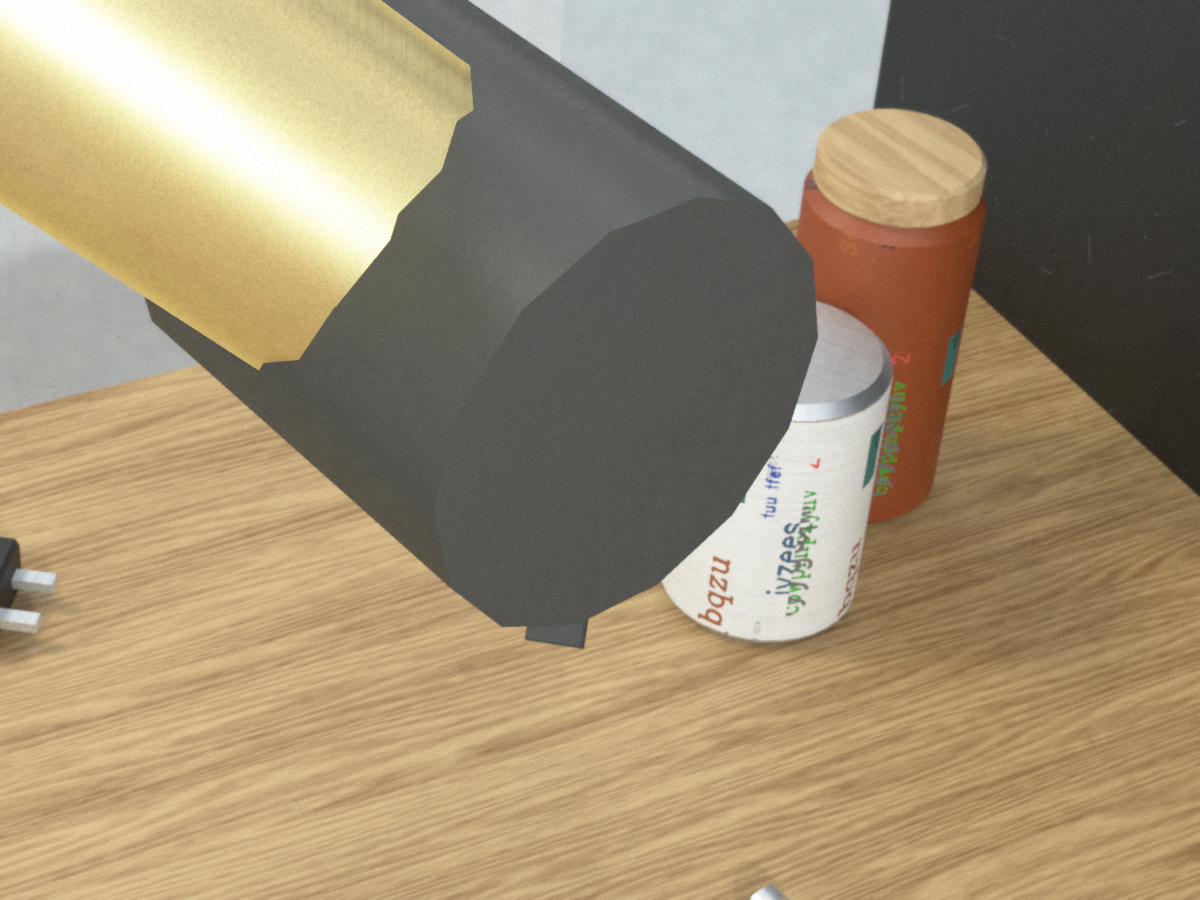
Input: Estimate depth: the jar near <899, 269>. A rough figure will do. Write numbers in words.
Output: nine hundred eighty-eight millimetres
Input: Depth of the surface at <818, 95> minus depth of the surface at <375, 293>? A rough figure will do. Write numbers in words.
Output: two thousand seven hundred four millimetres
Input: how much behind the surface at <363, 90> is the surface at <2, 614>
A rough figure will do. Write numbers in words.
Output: five hundred thirty-eight millimetres
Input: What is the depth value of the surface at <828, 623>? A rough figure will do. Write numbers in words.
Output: one thousand ten millimetres
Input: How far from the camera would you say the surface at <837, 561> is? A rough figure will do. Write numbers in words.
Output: nine hundred ninety-one millimetres
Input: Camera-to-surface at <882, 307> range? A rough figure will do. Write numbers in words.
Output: nine hundred ninety-nine millimetres
